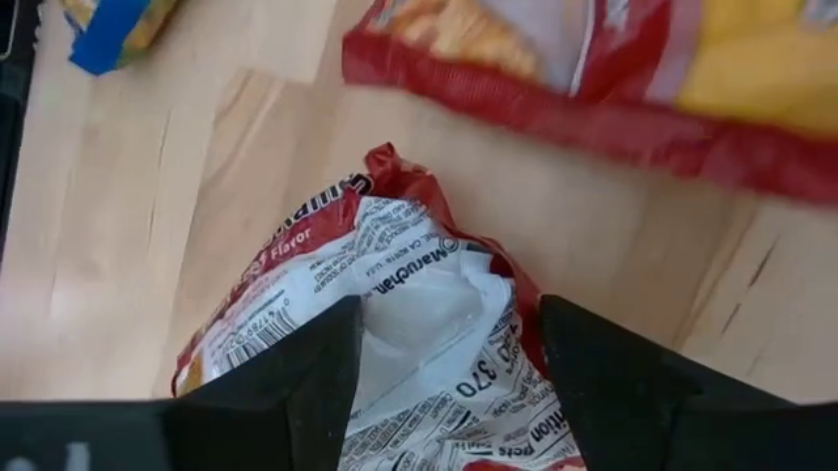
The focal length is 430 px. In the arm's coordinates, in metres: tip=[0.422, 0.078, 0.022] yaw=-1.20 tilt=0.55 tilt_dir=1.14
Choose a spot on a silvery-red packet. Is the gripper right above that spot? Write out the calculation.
Silvery-red packet: pixel (392, 326)
Where the gripper would land: (456, 309)
Error right in the picture ≈ -0.013 m
Error up in the picture ≈ -0.003 m
Picture right, in the arm's axes = (cos(yaw), sin(yaw)) = (cos(-1.20), sin(-1.20)) = (0.362, -0.932)
Picture up, in the arm's axes = (-sin(yaw), cos(yaw)) = (0.932, 0.362)
Move = error right × picture right + error up × picture up = -0.013 × (0.362, -0.932) + (-0.003) × (0.932, 0.362) = (-0.008, 0.011) m
Goal = tip + move = (0.422, 0.078) + (-0.008, 0.011) = (0.414, 0.089) m
Distance to move = √((-0.008)² + 0.011²) = 0.014 m
Lined up (within 0.02 m)? 0.014 < 0.02, so yes
